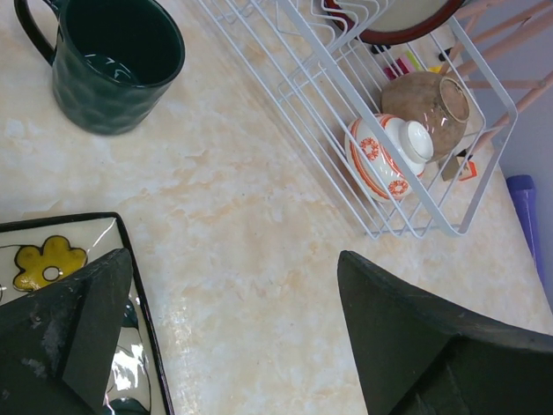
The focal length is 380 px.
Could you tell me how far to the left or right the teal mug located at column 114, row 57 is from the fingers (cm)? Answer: 10.6 left
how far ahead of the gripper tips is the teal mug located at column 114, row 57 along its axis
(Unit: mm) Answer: 246
